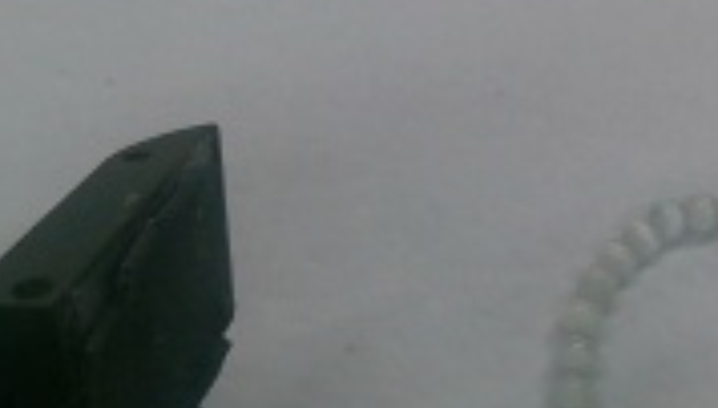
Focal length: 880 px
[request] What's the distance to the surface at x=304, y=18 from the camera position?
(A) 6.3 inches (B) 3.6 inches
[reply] A
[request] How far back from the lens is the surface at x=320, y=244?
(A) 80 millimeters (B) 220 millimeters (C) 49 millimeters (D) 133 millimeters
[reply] D
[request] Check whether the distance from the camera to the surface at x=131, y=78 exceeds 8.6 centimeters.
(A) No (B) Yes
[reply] B
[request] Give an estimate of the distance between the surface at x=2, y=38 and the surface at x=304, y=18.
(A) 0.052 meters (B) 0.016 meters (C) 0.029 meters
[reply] A
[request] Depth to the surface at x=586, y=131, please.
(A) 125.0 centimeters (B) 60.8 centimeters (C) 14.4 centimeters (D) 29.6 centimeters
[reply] C
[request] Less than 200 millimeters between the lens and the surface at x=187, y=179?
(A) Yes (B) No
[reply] A
